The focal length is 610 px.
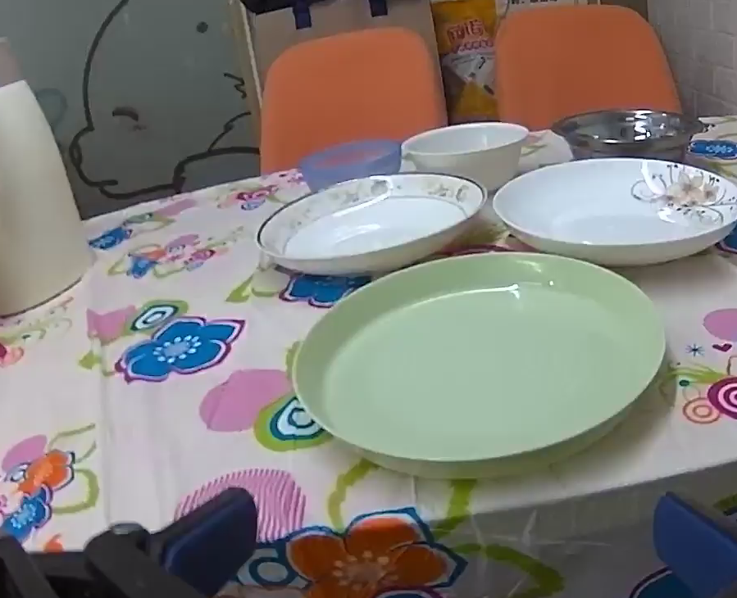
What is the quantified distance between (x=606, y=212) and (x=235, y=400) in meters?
0.305

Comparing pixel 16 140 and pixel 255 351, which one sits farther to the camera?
pixel 16 140

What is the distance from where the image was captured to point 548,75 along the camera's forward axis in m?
1.083

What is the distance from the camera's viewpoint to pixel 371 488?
9.37 inches

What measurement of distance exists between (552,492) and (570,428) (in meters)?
0.037

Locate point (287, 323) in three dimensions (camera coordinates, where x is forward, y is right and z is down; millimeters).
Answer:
(383, -51, 15)

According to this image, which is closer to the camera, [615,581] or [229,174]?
[615,581]

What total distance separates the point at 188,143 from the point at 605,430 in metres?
1.690

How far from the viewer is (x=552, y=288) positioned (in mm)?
344

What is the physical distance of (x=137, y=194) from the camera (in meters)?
1.775

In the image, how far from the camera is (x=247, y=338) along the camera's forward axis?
37.5cm

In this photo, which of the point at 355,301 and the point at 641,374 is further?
the point at 355,301

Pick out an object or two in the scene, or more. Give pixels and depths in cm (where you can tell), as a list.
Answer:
- white bowl [463,151]
- blue bowl [352,161]
- green plate [480,364]: 29.9 cm
- flower-painted white plate [617,207]: 44.0 cm
- gold-rimmed white plate [369,221]: 50.2 cm
- steel bowl [628,130]

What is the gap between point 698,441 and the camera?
0.712 feet

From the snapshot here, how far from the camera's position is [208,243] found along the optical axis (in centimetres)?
56.0

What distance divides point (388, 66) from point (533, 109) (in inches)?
11.16

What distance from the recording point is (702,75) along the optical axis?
116.7 cm

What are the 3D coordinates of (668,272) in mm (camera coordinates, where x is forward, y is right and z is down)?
(343, 183, -19)
